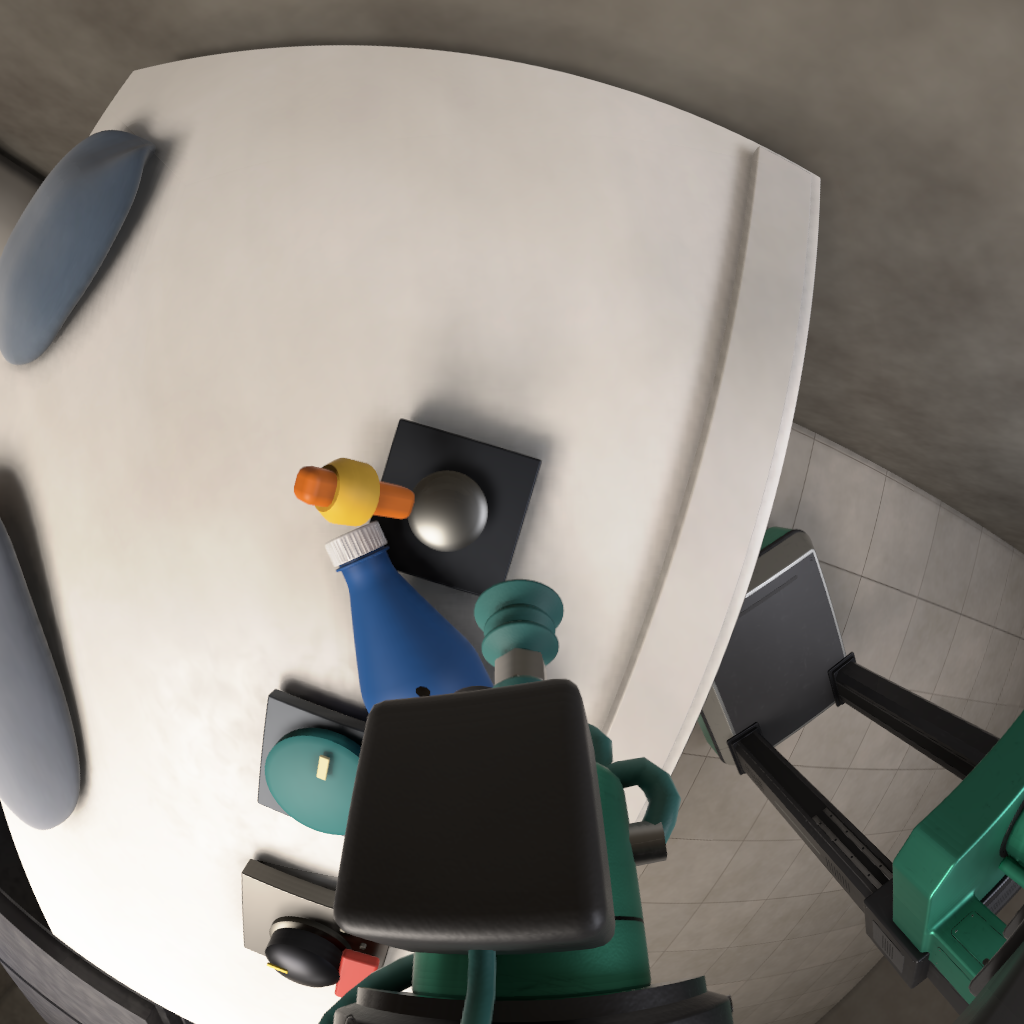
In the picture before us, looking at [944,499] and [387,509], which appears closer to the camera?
[387,509]

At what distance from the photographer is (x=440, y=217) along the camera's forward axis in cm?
32.6

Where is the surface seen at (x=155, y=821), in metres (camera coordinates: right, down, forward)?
(-0.391, 0.340, 0.350)

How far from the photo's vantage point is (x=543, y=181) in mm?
327

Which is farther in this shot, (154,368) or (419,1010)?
(154,368)

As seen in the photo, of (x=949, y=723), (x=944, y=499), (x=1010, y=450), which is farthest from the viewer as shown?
(x=944, y=499)

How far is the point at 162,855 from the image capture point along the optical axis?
354 mm

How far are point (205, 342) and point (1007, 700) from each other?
3262 mm

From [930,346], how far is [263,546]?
0.992m

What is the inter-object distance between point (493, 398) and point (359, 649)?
0.193 meters

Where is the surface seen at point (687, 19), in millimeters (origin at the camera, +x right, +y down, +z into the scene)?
(157, -439, 249)

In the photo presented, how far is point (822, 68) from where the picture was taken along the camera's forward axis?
23.7cm

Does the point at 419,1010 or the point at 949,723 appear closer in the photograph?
the point at 419,1010

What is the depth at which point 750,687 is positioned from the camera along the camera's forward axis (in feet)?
3.569

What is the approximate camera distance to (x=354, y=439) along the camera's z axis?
13.20 inches

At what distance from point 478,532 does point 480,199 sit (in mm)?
260

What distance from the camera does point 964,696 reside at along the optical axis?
1.406 metres

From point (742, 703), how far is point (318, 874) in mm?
1086

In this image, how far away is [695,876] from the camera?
1399 millimetres

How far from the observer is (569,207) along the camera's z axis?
1.079 ft

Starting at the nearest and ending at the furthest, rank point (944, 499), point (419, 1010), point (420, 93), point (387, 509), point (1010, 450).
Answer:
point (419, 1010) < point (387, 509) < point (420, 93) < point (1010, 450) < point (944, 499)

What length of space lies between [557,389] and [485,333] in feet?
0.218

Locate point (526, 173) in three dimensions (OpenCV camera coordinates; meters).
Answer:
(0.012, -0.274, 0.326)
